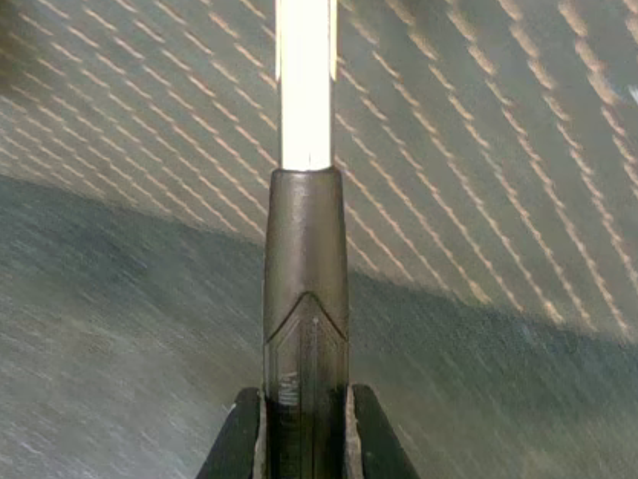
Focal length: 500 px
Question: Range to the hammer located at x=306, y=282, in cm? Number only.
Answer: 8.5

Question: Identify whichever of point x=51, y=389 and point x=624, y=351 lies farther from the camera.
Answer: point x=624, y=351

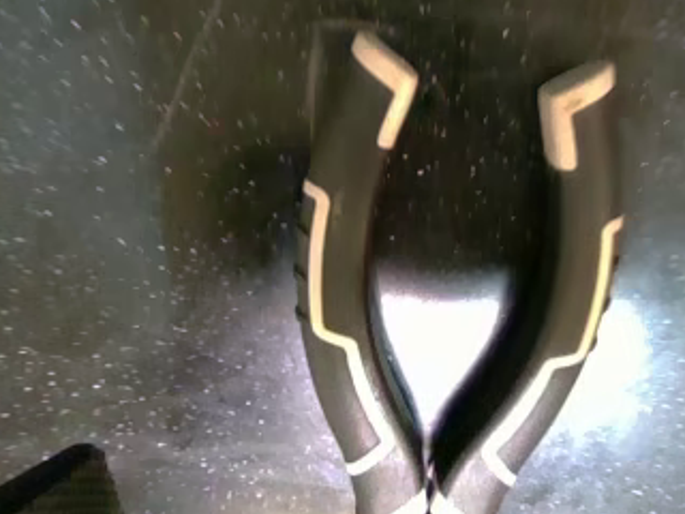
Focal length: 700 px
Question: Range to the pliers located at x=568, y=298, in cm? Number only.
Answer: 11.9

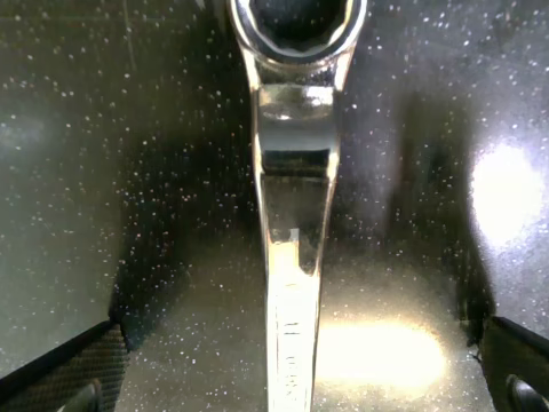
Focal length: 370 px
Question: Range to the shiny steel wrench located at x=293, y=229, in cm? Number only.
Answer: 7.0

